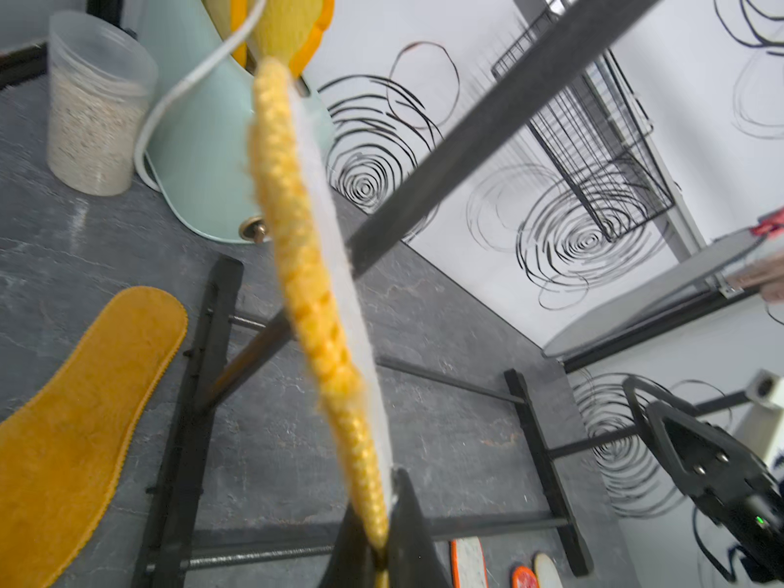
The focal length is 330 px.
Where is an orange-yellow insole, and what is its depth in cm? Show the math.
Location: (39, 432)
Endpoints: (14, 413), (108, 505)
Span in the image = √((108 − 14)² + (505 − 413)²) = 132 px
Real span ≈ 8.0 cm
Distance from the camera = focal length × real span / span in the image = 330 × 8.0 / 132 = 20.0 cm
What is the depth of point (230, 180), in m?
0.30
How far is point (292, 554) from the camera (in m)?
0.27
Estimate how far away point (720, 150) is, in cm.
56.2
